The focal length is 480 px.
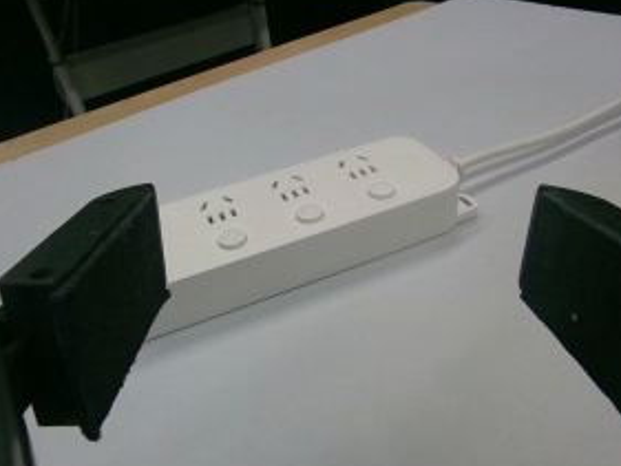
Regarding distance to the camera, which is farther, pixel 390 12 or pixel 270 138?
pixel 390 12

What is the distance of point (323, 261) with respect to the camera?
252 millimetres

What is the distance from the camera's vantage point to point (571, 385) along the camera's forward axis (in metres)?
0.19

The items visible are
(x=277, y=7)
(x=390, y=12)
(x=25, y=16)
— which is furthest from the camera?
(x=277, y=7)

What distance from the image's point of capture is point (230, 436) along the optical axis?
0.19 metres

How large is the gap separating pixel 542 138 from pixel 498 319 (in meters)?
0.15

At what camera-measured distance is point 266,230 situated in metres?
0.25

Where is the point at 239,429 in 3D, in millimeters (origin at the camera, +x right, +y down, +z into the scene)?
(-29, 80, 195)

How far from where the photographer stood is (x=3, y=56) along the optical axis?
161.9 cm

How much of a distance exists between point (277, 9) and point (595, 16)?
1.70 metres

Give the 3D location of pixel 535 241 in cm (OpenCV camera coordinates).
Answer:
(4.7, 0.2, 10.0)

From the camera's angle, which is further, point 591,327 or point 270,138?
point 270,138

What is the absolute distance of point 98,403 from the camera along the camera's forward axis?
0.08 m

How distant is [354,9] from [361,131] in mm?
1990

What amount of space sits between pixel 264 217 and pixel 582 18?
49.6cm

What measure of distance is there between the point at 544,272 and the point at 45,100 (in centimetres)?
200.4

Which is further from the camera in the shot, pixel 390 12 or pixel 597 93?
pixel 390 12

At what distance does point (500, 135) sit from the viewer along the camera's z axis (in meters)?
0.35

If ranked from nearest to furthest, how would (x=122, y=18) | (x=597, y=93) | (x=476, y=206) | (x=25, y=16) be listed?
(x=476, y=206) < (x=597, y=93) < (x=25, y=16) < (x=122, y=18)

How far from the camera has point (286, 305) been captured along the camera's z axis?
0.25m

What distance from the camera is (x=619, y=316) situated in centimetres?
7.8

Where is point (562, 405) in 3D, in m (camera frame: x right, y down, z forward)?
(0.099, 0.068, 0.188)

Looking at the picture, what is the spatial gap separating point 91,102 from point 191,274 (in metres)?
1.89
